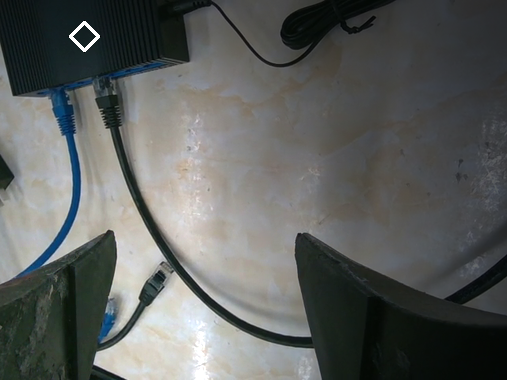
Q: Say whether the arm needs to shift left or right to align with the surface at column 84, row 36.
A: Left.
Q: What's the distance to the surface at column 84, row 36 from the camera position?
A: 0.214 m or so.
